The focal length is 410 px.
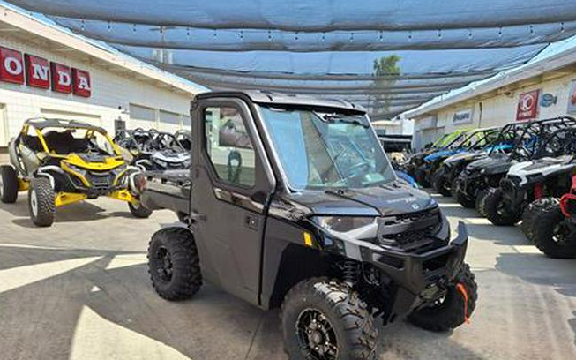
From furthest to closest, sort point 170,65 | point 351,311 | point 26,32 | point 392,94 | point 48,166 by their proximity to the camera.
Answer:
point 392,94, point 26,32, point 170,65, point 48,166, point 351,311

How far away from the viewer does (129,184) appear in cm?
653

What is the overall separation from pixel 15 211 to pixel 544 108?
15264 mm

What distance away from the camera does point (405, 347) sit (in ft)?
9.73

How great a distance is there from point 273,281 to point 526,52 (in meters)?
8.66

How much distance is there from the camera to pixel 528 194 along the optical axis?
641 cm

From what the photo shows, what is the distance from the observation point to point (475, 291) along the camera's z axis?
120 inches

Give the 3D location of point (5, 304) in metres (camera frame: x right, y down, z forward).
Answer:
(-2.43, 1.08, 3.48)

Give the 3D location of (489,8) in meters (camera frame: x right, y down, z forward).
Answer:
(2.69, -2.29, 5.42)

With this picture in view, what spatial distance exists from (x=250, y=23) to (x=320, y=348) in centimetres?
501

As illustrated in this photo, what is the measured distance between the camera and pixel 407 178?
12.7 ft

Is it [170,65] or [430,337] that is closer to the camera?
[430,337]

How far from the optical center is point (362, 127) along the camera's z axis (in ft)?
10.9

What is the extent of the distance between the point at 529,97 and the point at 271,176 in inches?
602

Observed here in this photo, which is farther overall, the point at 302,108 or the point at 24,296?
the point at 24,296

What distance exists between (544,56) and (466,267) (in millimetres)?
10983

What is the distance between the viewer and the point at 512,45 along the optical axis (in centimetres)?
737

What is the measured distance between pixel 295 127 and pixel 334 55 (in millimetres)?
6756

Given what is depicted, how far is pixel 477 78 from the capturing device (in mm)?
11396

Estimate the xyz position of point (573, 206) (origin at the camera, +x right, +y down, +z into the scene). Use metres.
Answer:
(3.26, 0.31, 4.65)

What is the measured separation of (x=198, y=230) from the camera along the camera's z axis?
127 inches

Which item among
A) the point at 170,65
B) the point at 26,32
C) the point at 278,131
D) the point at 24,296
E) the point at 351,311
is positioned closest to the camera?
the point at 351,311

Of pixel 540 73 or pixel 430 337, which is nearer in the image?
pixel 430 337
